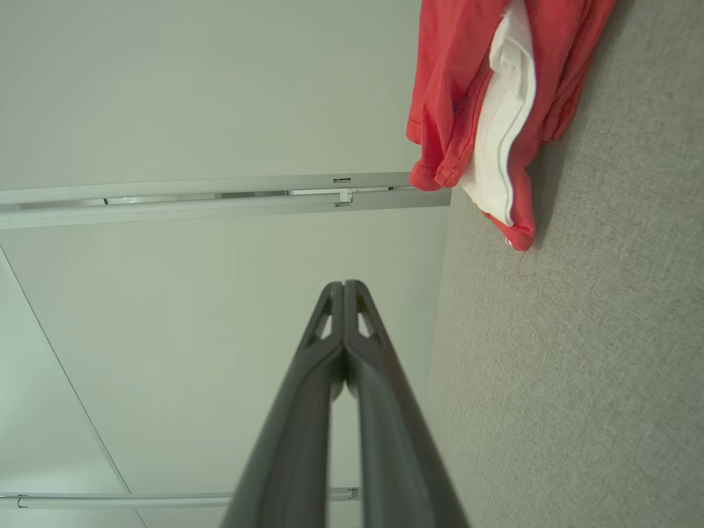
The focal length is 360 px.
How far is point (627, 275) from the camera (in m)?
0.138
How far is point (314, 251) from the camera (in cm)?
63.1
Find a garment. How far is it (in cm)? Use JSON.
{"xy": [507, 100], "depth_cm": 17.8}
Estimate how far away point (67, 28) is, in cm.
46.6
